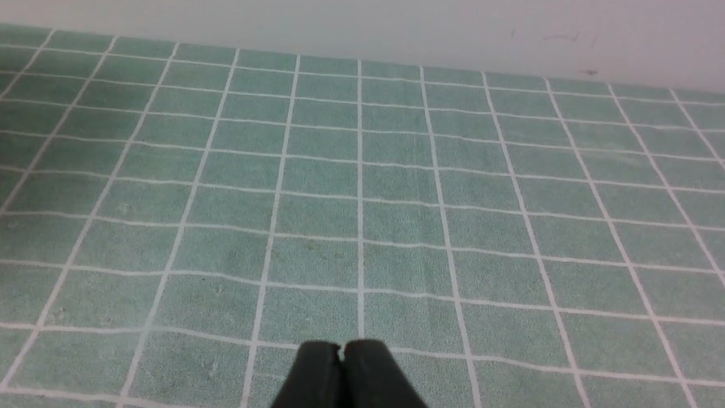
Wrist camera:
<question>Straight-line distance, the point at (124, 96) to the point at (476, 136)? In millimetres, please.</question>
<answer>I'd say 240 millimetres.</answer>
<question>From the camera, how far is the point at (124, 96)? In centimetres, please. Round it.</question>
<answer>I'd estimate 49 centimetres.</answer>
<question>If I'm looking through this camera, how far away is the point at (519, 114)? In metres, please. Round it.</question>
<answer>Approximately 0.53 metres.</answer>
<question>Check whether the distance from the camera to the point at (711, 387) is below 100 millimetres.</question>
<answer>No</answer>
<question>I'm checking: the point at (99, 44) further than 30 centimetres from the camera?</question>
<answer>Yes</answer>
